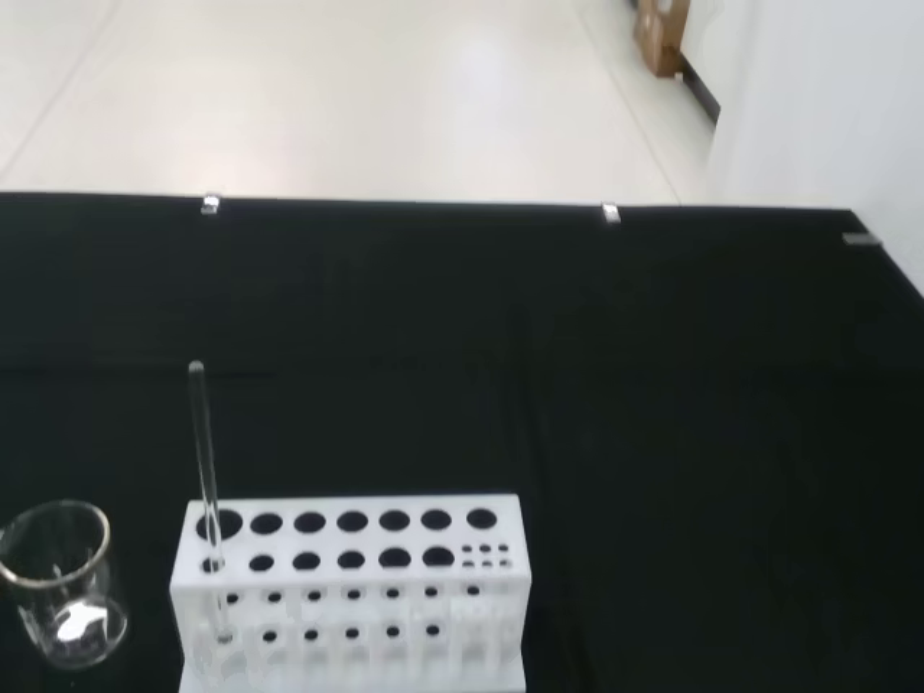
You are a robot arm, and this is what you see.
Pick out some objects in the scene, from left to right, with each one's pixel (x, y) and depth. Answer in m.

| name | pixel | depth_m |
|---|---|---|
| glass beaker | [57, 556] | 0.591 |
| glass stirring rod | [198, 393] | 0.490 |
| white test tube rack | [377, 594] | 0.615 |

